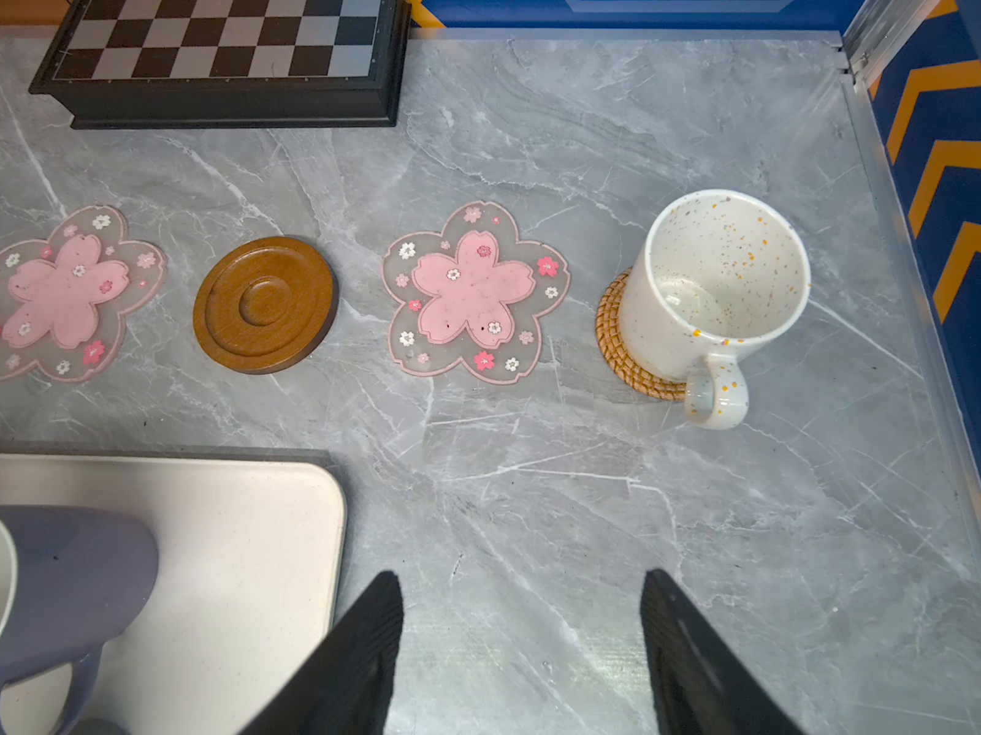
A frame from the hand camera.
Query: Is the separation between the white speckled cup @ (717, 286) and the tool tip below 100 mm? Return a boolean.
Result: False
